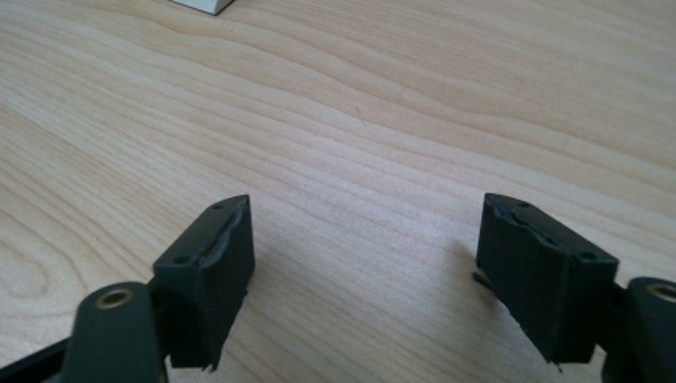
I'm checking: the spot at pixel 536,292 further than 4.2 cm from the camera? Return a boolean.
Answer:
True
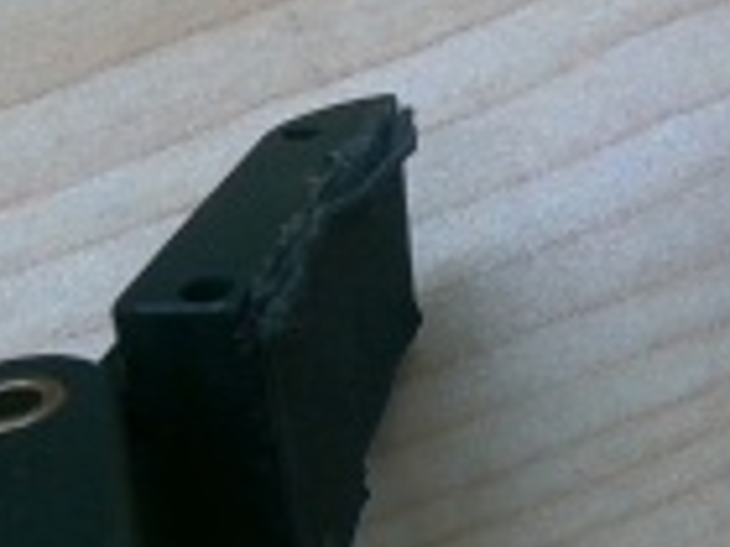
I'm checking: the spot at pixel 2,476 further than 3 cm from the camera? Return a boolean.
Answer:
True
